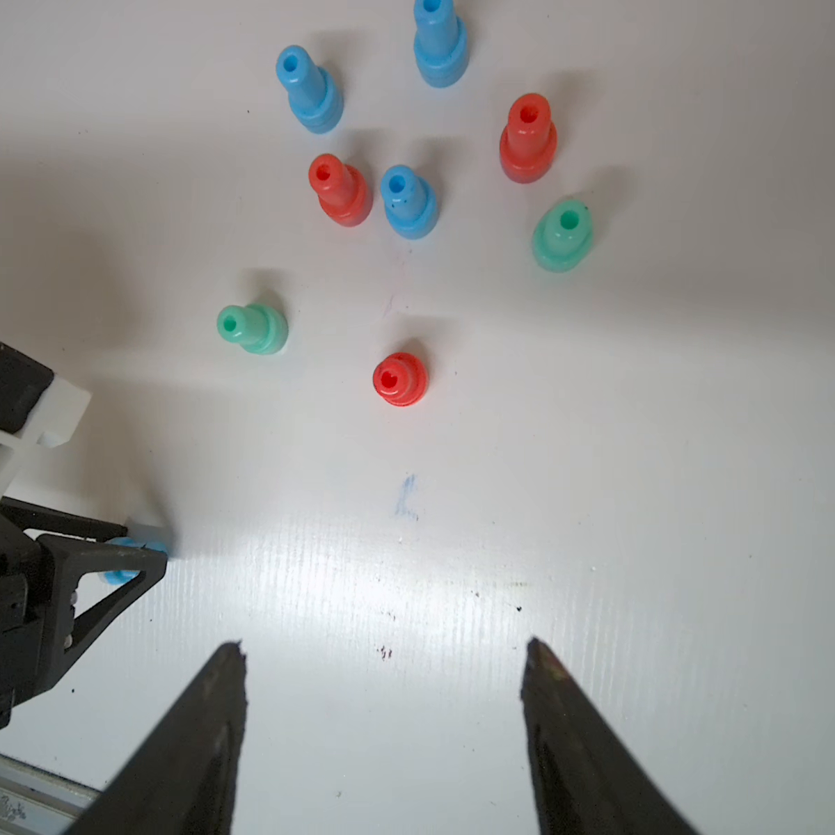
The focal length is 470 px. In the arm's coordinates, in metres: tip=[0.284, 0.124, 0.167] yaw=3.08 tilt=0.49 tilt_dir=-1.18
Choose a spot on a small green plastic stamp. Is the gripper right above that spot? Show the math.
Small green plastic stamp: at (561, 239)
Going straight down, the gripper lands at: (450, 505)
Gap right in the image ~ 0.048 m
Gap up in the image ~ 0.116 m
Image right, in the arm's axes = (cos(yaw), sin(yaw)) = (cos(3.08), sin(3.08)) = (-0.998, 0.062)
Image up, in the arm's axes = (-sin(yaw), cos(yaw)) = (-0.062, -0.998)
Move = gap right * image right + gap up * image up = 0.048 * (-0.998, 0.062) + 0.116 * (-0.062, -0.998) = (-0.055, -0.113) m
New position = tip + move = (0.284, 0.124) + (-0.055, -0.113) = (0.229, 0.011) m
Length of the move = sqrt((-0.055)**2 + (-0.113)**2) = 0.126 m
Lined up (within 0.02 m)? 0.126 >= 0.02, so no
